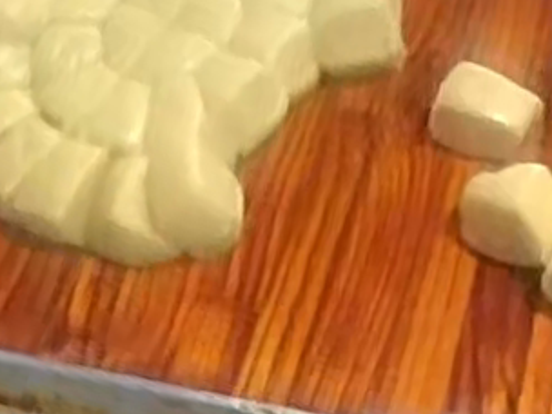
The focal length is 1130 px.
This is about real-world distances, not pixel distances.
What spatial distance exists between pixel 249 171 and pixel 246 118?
0.145 feet

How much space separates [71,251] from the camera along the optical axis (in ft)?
2.49

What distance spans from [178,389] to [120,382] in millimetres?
38

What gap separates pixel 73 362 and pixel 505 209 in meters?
0.28

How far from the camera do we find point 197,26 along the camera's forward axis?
80.4 cm

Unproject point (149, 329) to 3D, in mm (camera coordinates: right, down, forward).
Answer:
(-78, 76, 713)

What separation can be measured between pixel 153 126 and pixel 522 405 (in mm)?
295

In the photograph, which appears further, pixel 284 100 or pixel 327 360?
pixel 284 100

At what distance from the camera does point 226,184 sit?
724mm

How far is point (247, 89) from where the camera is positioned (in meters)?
0.76

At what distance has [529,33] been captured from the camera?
81.9cm

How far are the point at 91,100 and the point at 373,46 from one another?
199 millimetres

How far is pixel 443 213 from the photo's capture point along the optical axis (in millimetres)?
734

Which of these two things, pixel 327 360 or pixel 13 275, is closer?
pixel 327 360

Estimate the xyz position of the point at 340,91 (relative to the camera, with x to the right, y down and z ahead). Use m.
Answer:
(0.046, -0.083, 0.808)

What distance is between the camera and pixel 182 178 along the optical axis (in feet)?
2.35

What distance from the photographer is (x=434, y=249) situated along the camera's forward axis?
28.22 inches

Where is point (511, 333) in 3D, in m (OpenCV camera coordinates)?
(0.143, 0.077, 0.683)

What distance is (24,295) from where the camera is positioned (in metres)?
0.74

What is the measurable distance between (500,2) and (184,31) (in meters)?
0.24
